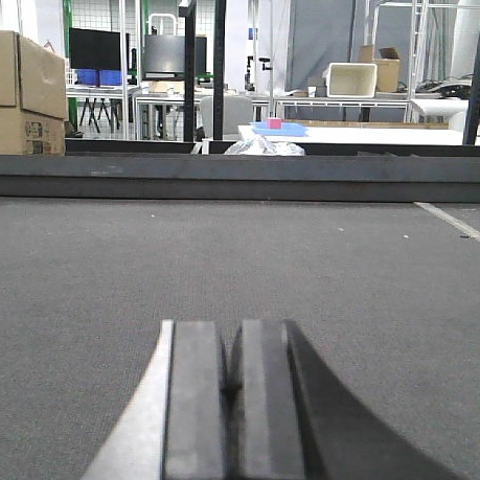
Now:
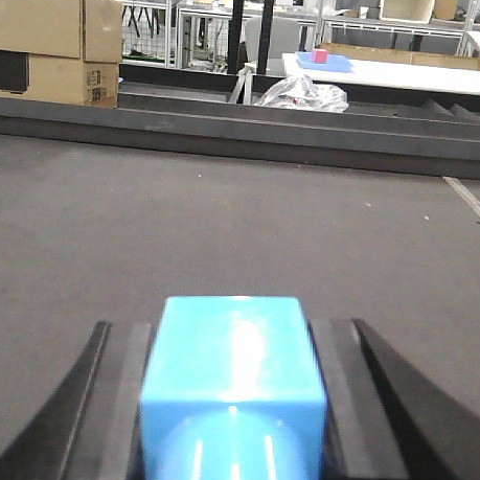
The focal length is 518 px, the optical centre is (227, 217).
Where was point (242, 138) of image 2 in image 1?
[198, 177]
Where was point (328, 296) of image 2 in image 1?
[309, 316]
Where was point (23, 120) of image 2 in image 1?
out of view
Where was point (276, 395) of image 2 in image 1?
out of view
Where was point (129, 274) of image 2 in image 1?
[63, 311]
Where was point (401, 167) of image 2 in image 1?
[370, 196]
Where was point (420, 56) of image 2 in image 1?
[371, 125]
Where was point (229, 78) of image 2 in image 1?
[185, 145]
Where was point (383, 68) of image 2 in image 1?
[337, 131]
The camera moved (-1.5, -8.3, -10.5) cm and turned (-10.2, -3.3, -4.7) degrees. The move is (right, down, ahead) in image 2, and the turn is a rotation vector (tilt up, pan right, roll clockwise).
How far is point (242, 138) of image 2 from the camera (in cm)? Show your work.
In image 1: (198, 177)
Lens distortion: small
With the camera's turn undone = (198, 177) rotated by (10.2, 3.3, 4.7) degrees = (235, 81)
Parallax in y = 81 − 138 = -57 px
Pixels from centre = 81 − 217 = -136 px
Depth = (focal length × move down − pixels from centre × move ahead) ÷ parallax = (518 × (-8.3) − (-136) × (-10.5)) ÷ (-57) = (-4299.4 − 1428) ÷ (-57) = -5727.4 ÷ (-57) = 100.5 cm
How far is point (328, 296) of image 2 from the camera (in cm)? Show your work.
In image 1: (309, 316)
Lens distortion: small
With the camera's turn undone = (309, 316) rotated by (10.2, 3.3, 4.7) degrees = (333, 231)
Parallax in y = 231 − 296 = -65 px
Pixels from centre = 231 − 217 = 14 px
Depth = (focal length × move down − pixels from centre × move ahead) ÷ parallax = (518 × (-8.3) − 14 × (-10.5)) ÷ (-65) = (-4299.4 − (-147)) ÷ (-65) = -4152.4 ÷ (-65) = 63.9 cm
